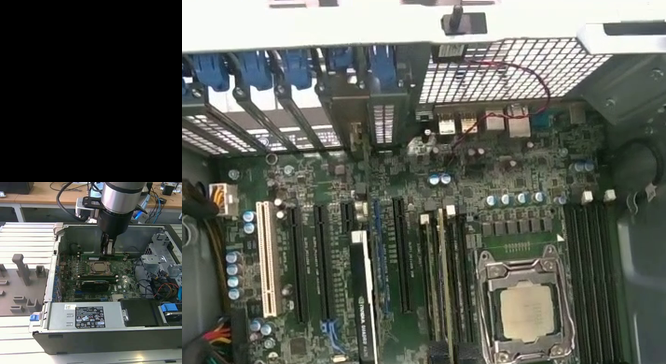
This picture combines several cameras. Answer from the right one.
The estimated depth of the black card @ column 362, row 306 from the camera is 22.4 cm.
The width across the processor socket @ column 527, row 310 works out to 7.3 cm.
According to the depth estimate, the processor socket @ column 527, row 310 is 29.8 cm from the camera.
